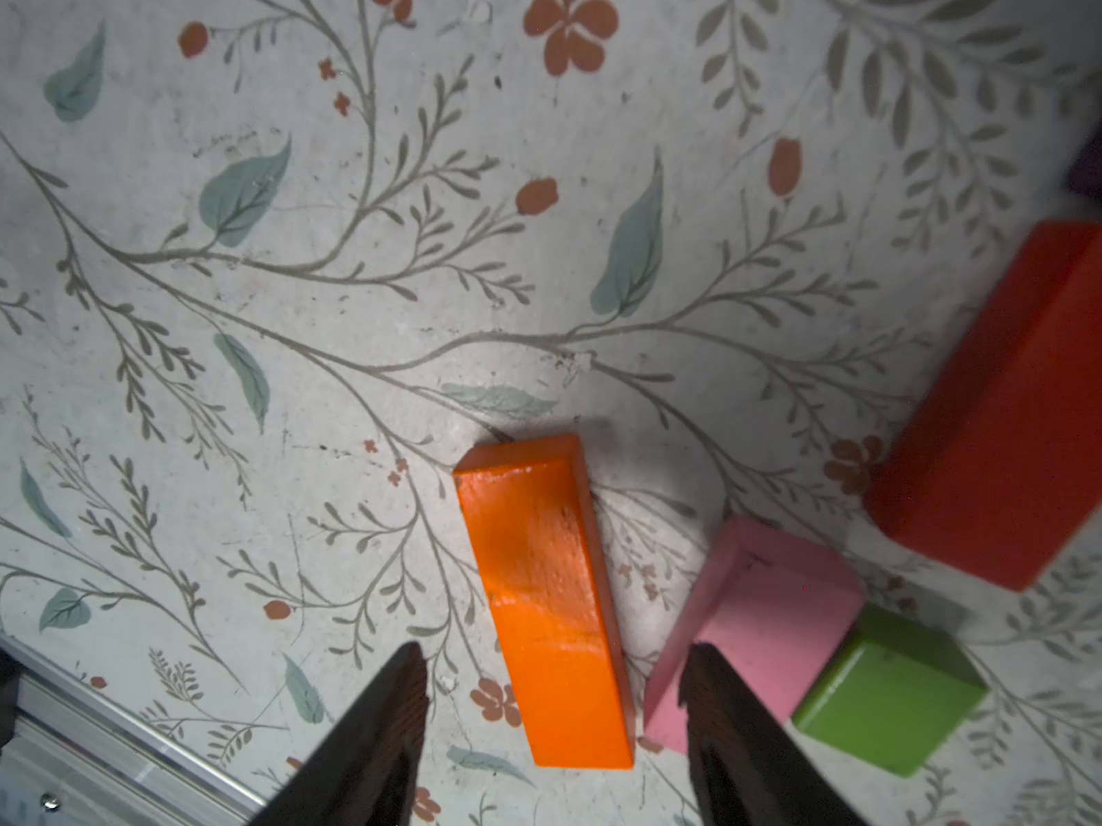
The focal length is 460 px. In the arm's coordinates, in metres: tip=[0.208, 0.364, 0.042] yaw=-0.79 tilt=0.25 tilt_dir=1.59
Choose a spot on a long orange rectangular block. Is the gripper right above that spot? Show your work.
Long orange rectangular block: at (538, 565)
Going straight down, the gripper lands at: (579, 605)
Error right in the image ≈ -0.010 m
Error up in the image ≈ 0.010 m
Image right, in the arm's axes = (cos(yaw), sin(yaw)) = (cos(-0.79), sin(-0.79)) = (0.704, -0.710)
Image up, in the arm's axes = (-sin(yaw), cos(yaw)) = (0.710, 0.704)
Move = error right × image right + error up × image up = -0.010 × (0.704, -0.710) + 0.010 × (0.710, 0.704) = (0.000, 0.014) m
Target = tip + move = (0.208, 0.364) + (0.000, 0.014) = (0.208, 0.378) m
Distance to move = √(0.000² + 0.014²) = 0.014 m
Lined up (within 0.02 m)? 0.014 < 0.02, so yes
